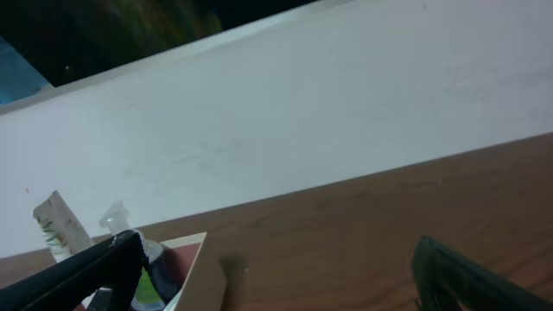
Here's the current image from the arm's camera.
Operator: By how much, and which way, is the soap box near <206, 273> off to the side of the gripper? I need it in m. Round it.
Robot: 0.09m to the left to line up with the soap box near <206, 273>.
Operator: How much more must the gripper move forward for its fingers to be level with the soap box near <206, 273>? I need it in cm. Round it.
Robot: About 19cm, forward only.
